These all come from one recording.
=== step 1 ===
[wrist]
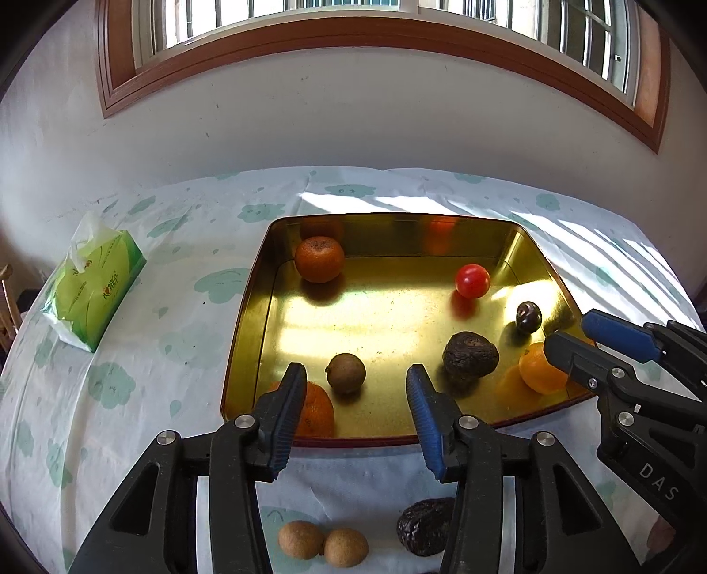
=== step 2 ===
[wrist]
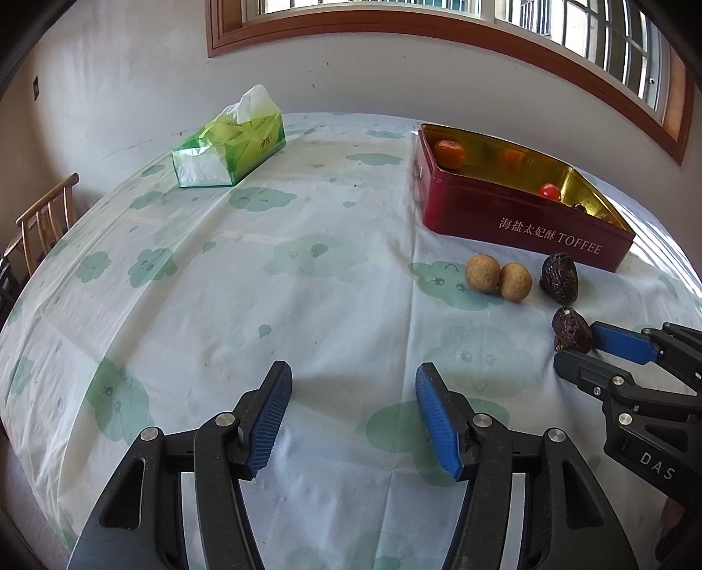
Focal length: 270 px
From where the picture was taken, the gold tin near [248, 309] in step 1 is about 16cm away.
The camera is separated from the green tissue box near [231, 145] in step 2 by 24cm.
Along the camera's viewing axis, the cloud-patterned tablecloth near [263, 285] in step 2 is 16cm out.
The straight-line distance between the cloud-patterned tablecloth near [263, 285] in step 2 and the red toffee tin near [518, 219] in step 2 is 19cm.
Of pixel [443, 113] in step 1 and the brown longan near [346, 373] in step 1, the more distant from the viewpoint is pixel [443, 113] in step 1.
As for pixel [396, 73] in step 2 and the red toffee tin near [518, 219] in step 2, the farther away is pixel [396, 73] in step 2.
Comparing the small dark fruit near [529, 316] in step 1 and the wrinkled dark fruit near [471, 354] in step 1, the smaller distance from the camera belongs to the wrinkled dark fruit.
